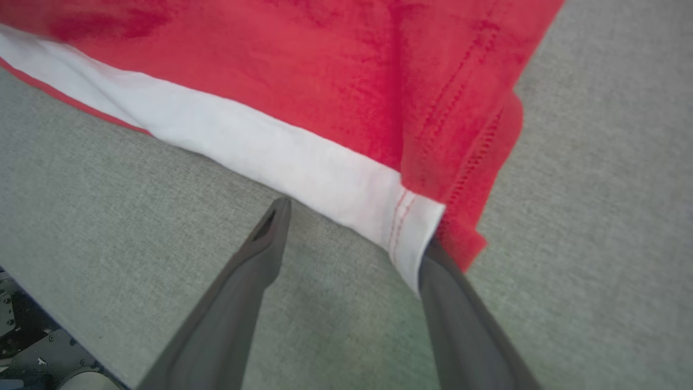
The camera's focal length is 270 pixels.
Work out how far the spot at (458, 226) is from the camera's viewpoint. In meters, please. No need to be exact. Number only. 0.10
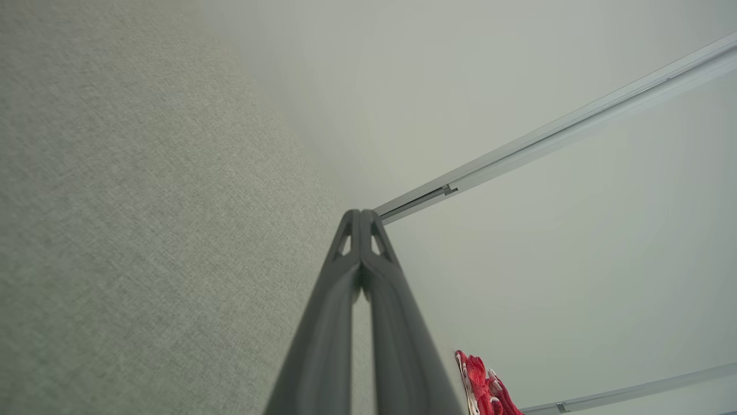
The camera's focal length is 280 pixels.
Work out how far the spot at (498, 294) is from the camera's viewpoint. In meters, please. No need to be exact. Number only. 0.89
